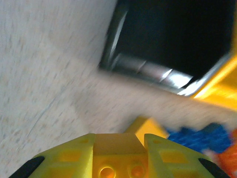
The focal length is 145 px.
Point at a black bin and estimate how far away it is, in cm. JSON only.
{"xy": [173, 33], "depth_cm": 21.2}
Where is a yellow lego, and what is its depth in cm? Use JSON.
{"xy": [118, 148], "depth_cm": 7.1}
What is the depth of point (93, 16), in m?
0.190
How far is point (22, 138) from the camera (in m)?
0.160
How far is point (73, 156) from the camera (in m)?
0.065
